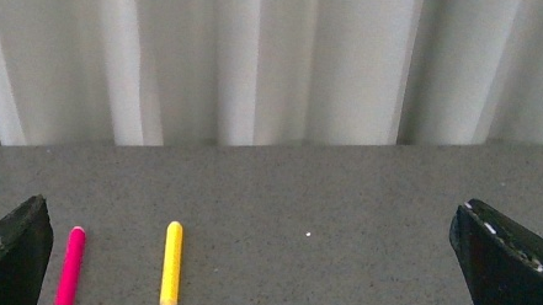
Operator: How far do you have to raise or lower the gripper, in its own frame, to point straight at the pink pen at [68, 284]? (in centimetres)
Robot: down: 28.6
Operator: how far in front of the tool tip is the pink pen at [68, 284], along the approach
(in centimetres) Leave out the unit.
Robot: 21.7
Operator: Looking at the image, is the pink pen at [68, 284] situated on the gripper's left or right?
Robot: left
